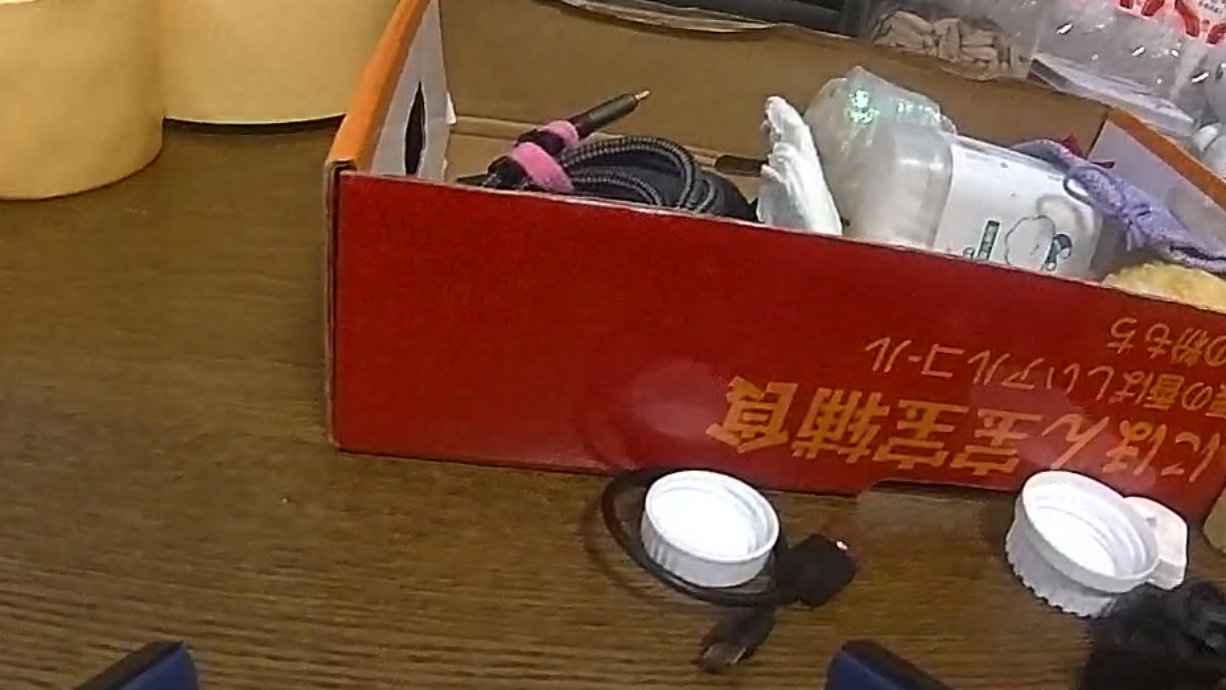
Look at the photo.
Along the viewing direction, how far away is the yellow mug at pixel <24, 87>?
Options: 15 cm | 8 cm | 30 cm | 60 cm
30 cm
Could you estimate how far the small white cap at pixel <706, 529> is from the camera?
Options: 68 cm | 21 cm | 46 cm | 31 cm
21 cm
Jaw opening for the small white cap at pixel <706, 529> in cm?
3 cm.
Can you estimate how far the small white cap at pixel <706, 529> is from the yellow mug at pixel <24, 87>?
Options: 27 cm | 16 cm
27 cm
